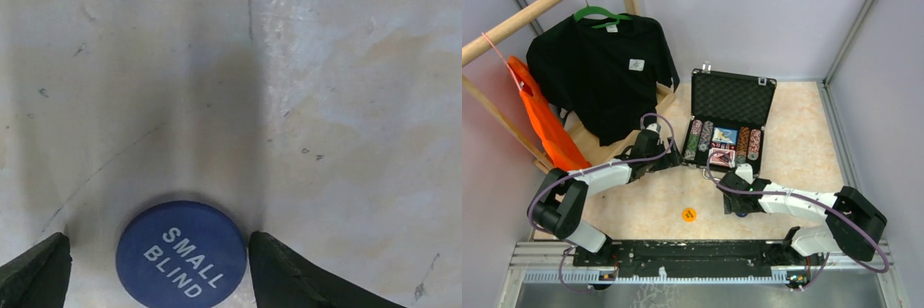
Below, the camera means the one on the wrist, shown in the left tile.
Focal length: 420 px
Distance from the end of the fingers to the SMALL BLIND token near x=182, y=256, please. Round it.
About 1 cm.
